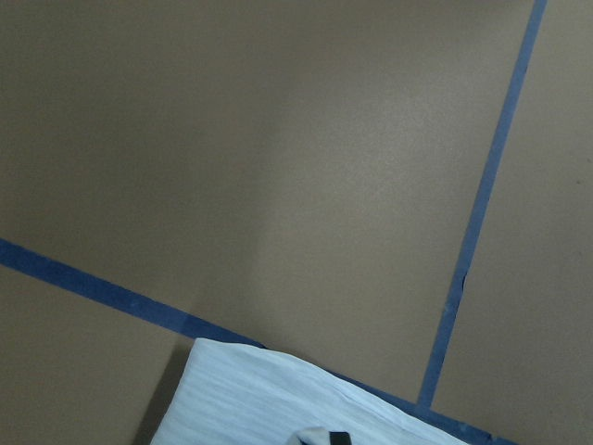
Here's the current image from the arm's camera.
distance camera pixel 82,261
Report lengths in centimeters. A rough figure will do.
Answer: Pixel 82,261 sits about 19 centimetres away.
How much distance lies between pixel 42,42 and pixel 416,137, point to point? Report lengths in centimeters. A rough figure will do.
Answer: Approximately 20 centimetres.
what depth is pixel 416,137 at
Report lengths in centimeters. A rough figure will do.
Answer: Its depth is about 26 centimetres.
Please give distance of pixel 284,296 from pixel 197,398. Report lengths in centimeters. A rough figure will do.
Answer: Best guess: 6 centimetres.
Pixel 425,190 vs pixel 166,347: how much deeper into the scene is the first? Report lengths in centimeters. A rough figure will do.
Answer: Looks like 6 centimetres.
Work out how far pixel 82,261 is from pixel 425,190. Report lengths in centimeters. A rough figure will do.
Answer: It comes to 19 centimetres.
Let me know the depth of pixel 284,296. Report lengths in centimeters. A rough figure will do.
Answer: About 22 centimetres from the camera.
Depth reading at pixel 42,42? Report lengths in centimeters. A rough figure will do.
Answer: It's about 19 centimetres away.
